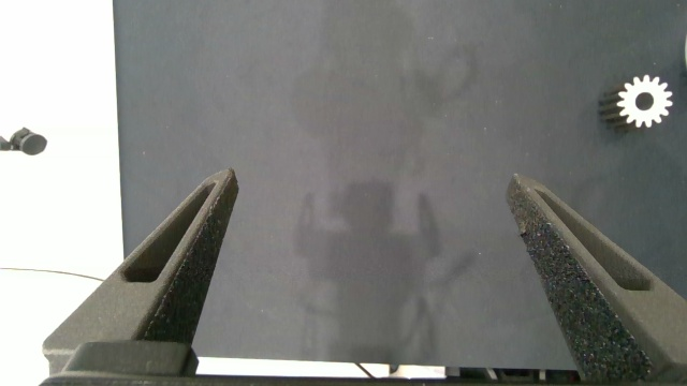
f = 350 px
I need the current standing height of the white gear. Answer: 27 millimeters.
